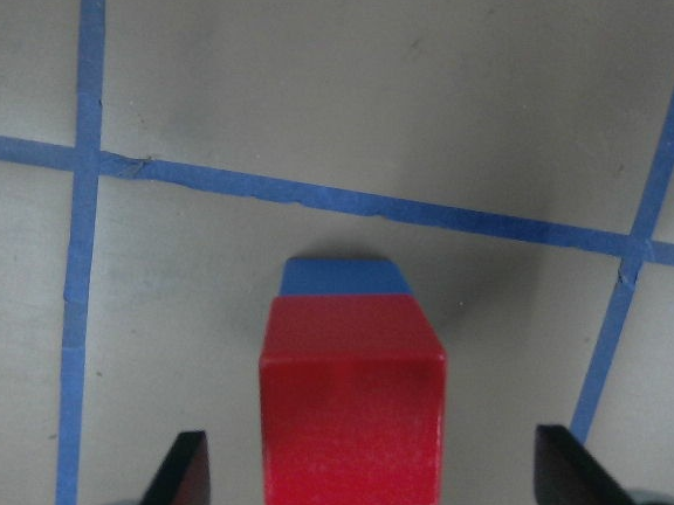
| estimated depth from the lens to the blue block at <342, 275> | 21 cm |
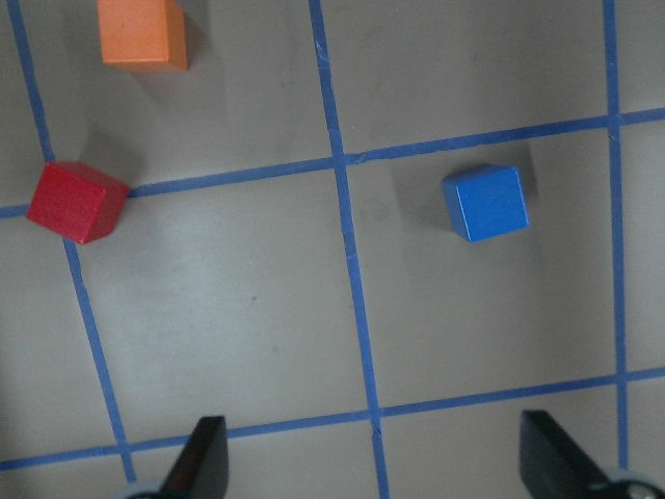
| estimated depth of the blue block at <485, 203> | 38 cm |
